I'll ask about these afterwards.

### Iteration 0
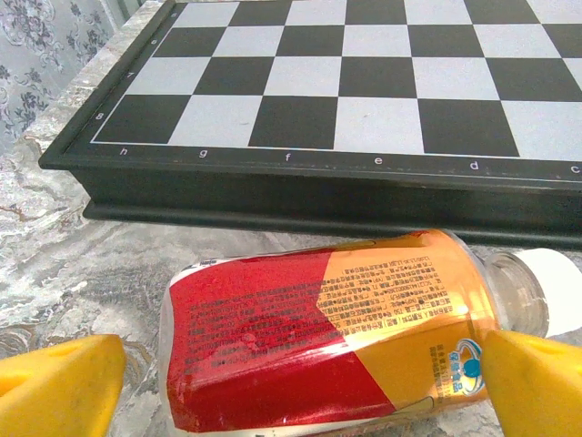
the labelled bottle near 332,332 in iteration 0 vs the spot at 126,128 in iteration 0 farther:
the spot at 126,128 in iteration 0

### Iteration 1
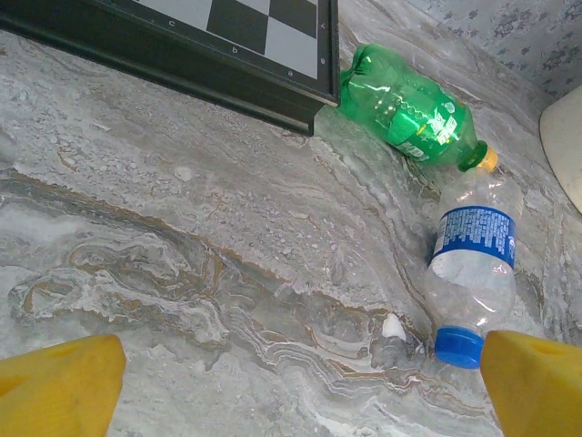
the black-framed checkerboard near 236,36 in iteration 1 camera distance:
0.230 m
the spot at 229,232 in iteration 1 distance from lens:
0.224 m
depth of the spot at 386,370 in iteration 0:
0.093 m
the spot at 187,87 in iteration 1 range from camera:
0.240 m
